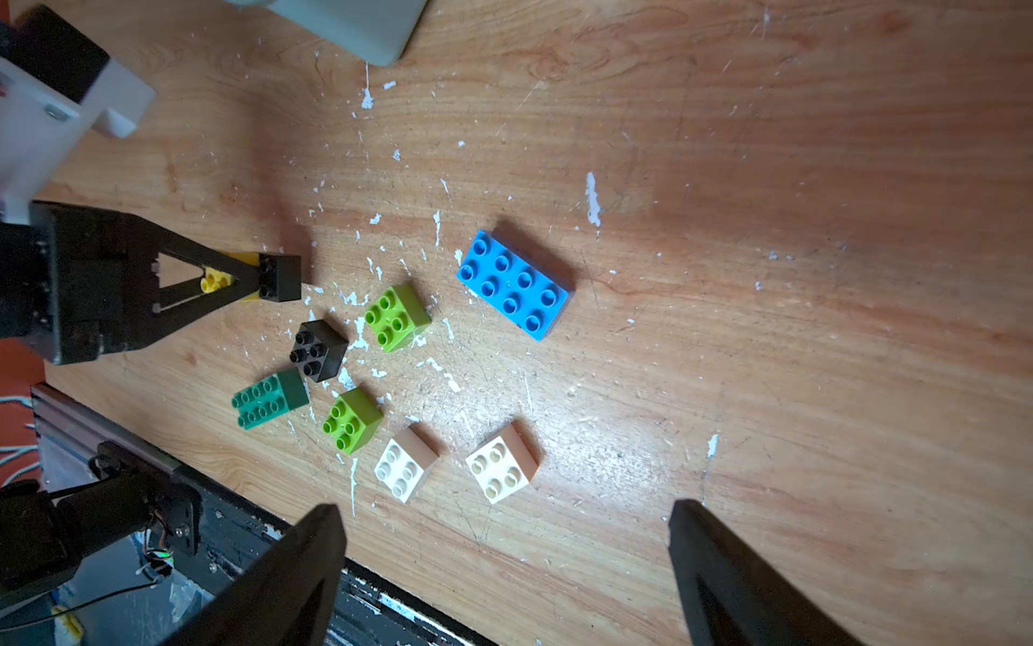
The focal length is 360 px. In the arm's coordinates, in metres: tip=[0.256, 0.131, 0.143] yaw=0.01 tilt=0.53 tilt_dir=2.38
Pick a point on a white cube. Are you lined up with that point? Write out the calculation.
White cube: at (503, 467)
Where the gripper would land: (593, 385)
Offset right in the picture ~ -0.049 m
Offset up in the picture ~ -0.049 m
Picture right, in the arm's axes = (cos(yaw), sin(yaw)) = (cos(0.01), sin(0.01)) = (1.000, 0.010)
Picture up, in the arm's axes = (-sin(yaw), cos(yaw)) = (-0.010, 1.000)
Move = offset right * picture right + offset up * picture up = -0.049 * (1.000, 0.010) + (-0.049) * (-0.010, 1.000) = (-0.049, -0.049) m
Goal = tip + move = (0.256, 0.131) + (-0.049, -0.049) = (0.207, 0.082) m
Distance to move = sqrt((-0.049)**2 + (-0.049)**2) = 0.069 m
Lined up (within 0.02 m)? 0.069 >= 0.02, so no
